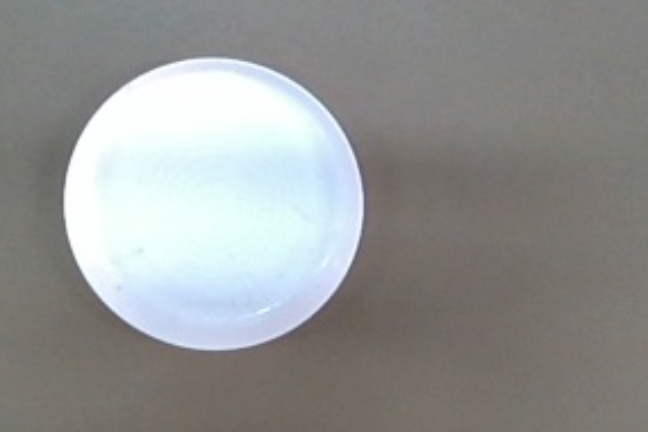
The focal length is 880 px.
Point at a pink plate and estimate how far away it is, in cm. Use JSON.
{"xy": [212, 205], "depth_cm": 55.5}
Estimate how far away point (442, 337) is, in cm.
58.5
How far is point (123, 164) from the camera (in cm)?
54.7
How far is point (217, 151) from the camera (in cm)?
54.7
